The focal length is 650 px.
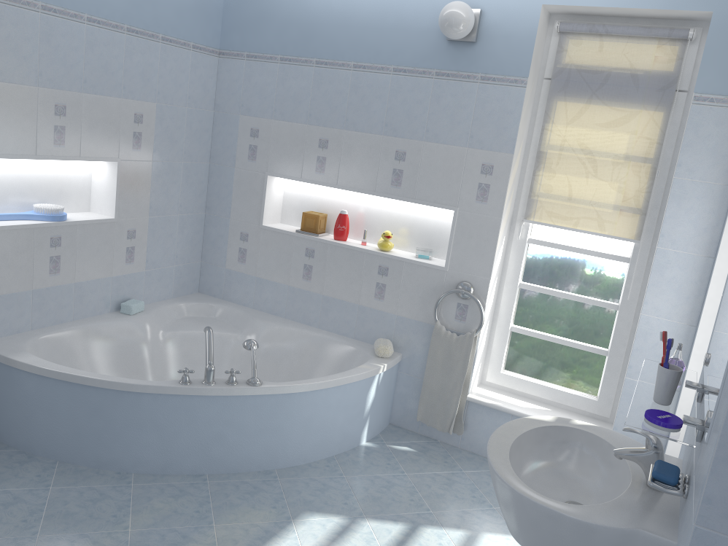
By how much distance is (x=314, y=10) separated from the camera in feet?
12.3

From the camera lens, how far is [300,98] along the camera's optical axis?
3.87 meters

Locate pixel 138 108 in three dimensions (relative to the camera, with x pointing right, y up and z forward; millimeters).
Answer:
(-1265, 923, 3623)

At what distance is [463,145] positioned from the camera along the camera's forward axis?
11.3 ft

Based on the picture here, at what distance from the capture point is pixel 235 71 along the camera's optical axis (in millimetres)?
4056

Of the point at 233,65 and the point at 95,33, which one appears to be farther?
the point at 233,65

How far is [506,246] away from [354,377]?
113 cm

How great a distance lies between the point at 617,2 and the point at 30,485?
11.2 feet

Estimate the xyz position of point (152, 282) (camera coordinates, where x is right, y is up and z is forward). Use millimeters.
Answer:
(-1315, -59, 4024)

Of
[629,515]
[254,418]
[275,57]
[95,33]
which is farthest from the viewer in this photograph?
[275,57]

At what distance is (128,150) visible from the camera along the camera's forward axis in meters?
3.63

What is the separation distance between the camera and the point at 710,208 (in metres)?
2.96

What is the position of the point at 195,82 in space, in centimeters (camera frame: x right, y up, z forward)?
(-103, 117, 397)

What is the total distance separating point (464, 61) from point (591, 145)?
79cm

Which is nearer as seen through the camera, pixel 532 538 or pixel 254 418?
pixel 532 538

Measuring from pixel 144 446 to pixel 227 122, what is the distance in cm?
212

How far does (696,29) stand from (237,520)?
3.06 meters

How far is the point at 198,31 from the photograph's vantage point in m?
3.90

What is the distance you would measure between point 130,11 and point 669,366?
315 centimetres

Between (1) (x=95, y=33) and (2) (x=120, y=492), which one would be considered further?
(1) (x=95, y=33)

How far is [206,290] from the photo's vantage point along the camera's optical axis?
4.40 meters

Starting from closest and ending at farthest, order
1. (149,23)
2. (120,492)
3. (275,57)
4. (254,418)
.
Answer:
(120,492), (254,418), (149,23), (275,57)

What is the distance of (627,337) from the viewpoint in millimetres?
3375
